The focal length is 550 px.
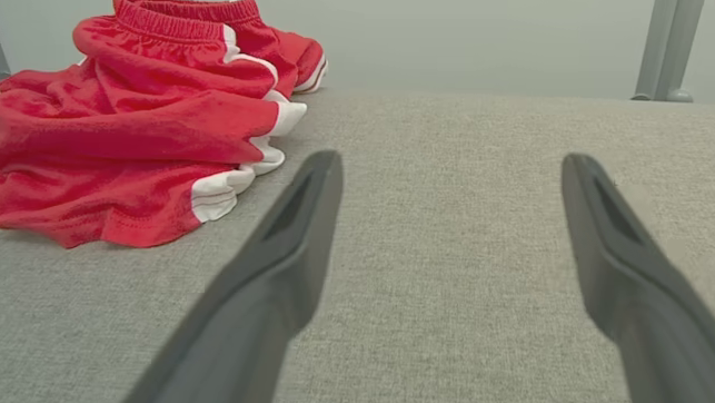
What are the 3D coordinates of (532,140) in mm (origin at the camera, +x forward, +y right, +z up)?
(390, 131, 46)

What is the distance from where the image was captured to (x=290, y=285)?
8.3cm

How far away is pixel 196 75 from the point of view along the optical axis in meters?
0.351

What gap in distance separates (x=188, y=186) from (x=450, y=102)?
234mm

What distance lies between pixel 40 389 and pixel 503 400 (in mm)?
200

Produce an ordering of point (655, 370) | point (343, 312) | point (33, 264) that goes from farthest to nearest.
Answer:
point (33, 264), point (343, 312), point (655, 370)

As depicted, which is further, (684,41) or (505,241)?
(684,41)

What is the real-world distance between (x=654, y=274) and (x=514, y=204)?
262 millimetres

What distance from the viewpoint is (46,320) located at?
0.967 feet

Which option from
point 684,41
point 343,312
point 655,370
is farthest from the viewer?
point 684,41

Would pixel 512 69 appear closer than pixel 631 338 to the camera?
No

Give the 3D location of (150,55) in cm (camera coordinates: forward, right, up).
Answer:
(36.8, -13.3, 9.7)

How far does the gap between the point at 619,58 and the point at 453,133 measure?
1.504 feet

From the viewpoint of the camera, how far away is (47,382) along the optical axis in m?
0.266

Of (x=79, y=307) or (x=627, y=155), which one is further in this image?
(x=627, y=155)

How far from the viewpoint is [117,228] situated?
32.8 cm

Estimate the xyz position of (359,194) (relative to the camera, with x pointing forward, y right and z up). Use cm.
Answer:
(34.9, 0.3, 0.6)

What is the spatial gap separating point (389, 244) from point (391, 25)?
519 millimetres

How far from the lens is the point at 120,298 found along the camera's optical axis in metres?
0.299

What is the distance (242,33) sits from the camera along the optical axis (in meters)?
0.430

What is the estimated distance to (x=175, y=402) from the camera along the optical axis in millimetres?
66

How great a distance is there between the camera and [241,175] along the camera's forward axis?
1.120 feet

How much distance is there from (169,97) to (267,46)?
11.8 centimetres
